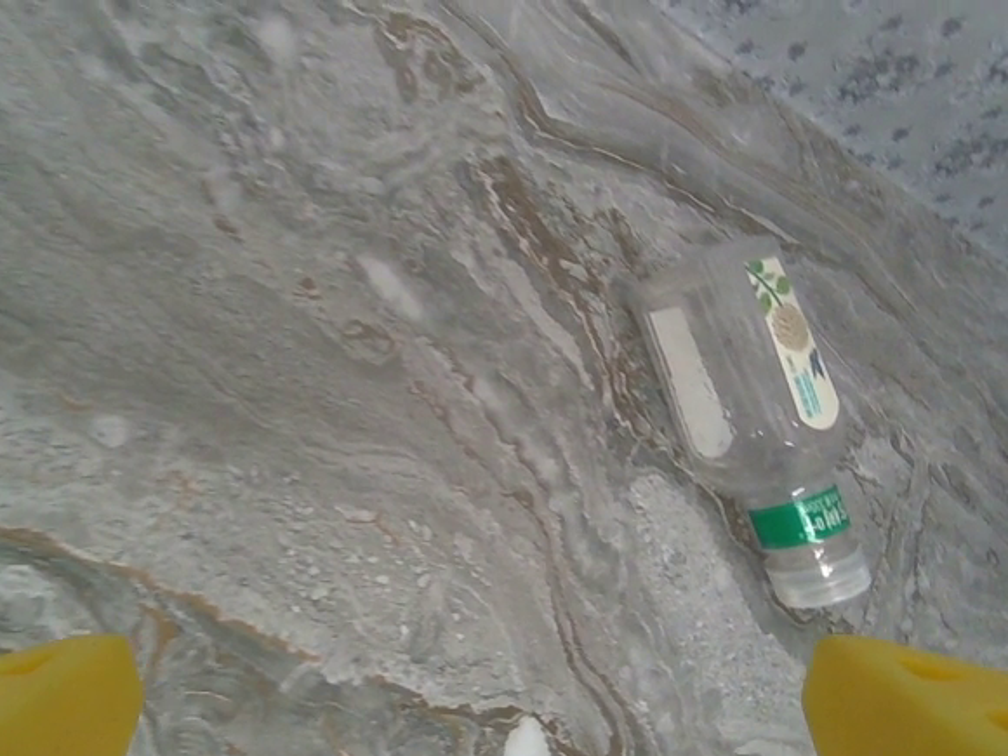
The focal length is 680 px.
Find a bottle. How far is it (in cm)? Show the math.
Position in the image: (742, 372)
Edge pixels: (702, 253), (824, 606)
Apparent size = √((824 - 702)² + (606 - 253)²) = 373 px
Real size ≈ 15.9 cm
Distance = focal length × real size / apparent size = 680 × 15.9 / 373 = 29.0 cm
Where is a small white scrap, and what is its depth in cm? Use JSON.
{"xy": [527, 742], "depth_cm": 24.7}
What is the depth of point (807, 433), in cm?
28.1
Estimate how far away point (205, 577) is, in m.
0.208
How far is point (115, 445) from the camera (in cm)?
20.5
